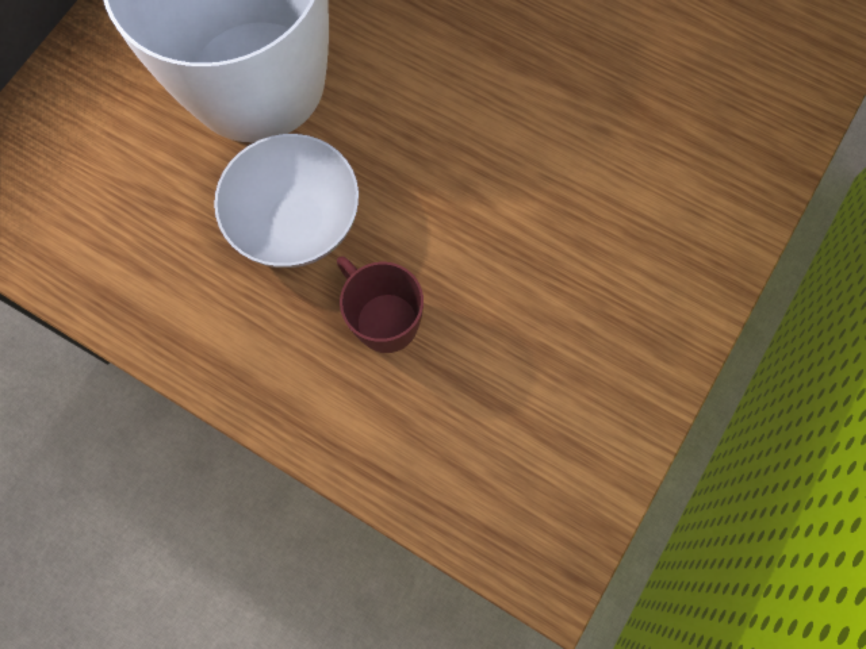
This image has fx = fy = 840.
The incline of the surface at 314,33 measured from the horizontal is 86°.
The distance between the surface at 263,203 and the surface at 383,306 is 18.7cm.
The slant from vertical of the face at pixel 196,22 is 11°.
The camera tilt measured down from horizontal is 73°.
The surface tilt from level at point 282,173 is 45°.
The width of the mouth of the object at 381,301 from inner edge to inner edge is 7.9cm.
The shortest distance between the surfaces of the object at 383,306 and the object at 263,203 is 1.1cm.
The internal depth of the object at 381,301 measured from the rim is 7.5cm.
